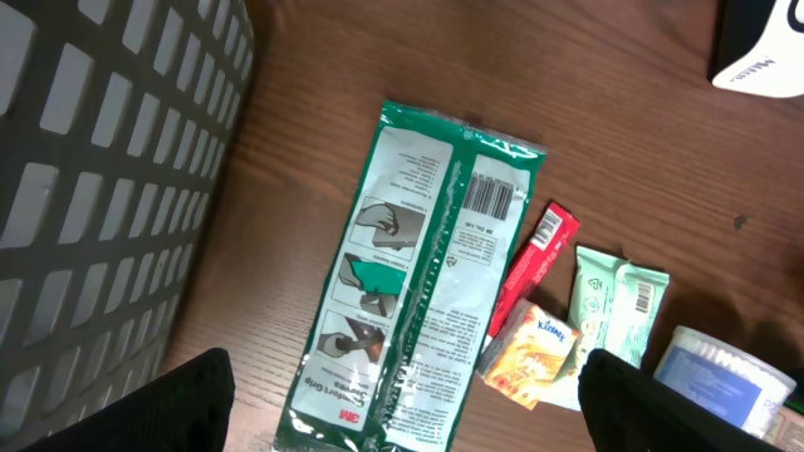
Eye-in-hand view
the green packet seen at (378, 391) ahead of fingertips along the gripper's pointing direction: 0.159 meters
left-right and up-down from the gripper axis to the green packet seen at (378, 391): left: 0.021 meters and down: 0.184 meters
